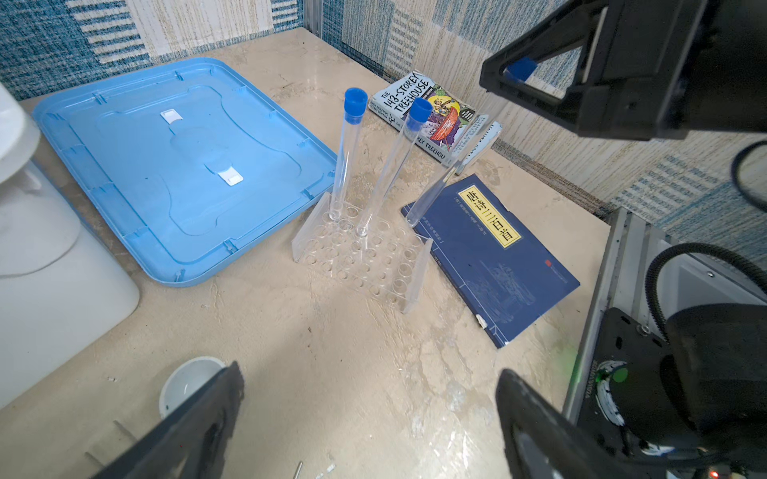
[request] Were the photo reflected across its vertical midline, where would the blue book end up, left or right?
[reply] left
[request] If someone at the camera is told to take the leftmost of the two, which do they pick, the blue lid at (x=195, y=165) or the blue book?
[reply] the blue lid
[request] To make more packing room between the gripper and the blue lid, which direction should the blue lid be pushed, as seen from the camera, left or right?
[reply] left
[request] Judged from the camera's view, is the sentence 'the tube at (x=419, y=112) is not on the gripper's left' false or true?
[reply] true
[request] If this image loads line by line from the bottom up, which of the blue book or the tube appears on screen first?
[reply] the blue book
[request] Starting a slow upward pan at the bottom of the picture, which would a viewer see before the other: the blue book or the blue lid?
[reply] the blue book
